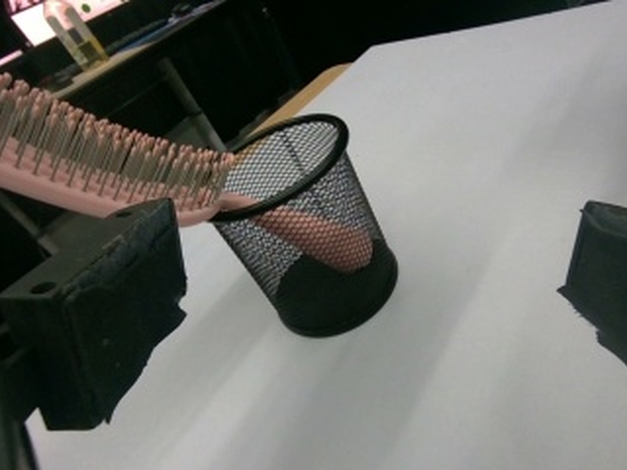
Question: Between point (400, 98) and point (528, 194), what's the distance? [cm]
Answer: 22.8 centimeters.

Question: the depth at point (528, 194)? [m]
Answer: 0.266 meters.

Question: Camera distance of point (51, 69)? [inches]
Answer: 58.3 inches.

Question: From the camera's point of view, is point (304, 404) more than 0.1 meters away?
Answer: Yes.

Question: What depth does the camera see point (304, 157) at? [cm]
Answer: 26.5 centimeters.

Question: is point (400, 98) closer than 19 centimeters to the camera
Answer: No.

